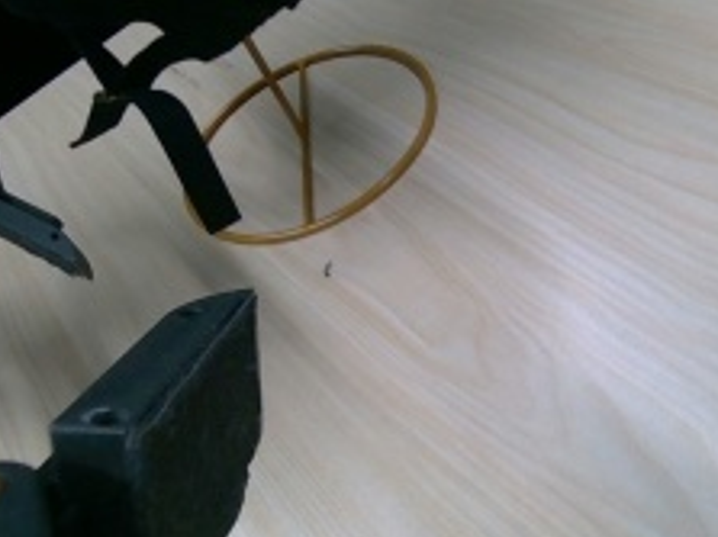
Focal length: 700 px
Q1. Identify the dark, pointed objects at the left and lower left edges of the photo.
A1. Gripper fingers

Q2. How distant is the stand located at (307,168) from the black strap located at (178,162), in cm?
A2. 10.0 cm

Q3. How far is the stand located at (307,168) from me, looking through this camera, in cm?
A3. 39.8 cm

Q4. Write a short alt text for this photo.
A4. A robot gripper reaches over a pale wood-grain surface towards a round wire base with black strips hanging above it.

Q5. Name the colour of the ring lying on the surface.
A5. Golden brown

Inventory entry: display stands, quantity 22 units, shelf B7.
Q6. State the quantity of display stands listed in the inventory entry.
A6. The entry lists 22 units of display stands.

